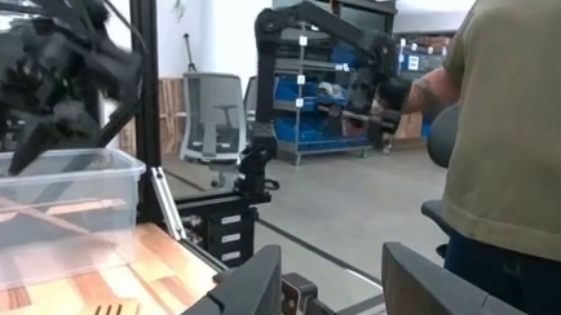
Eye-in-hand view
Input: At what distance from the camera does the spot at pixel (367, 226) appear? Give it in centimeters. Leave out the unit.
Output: 332.4
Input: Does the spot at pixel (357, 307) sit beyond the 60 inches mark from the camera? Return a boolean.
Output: True
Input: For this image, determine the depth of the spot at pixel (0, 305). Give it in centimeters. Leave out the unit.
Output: 50.7
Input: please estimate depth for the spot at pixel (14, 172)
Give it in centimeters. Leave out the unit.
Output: 54.2
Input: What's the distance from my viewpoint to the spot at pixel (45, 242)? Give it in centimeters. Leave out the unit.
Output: 55.7
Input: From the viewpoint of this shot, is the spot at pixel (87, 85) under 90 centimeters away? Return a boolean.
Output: True
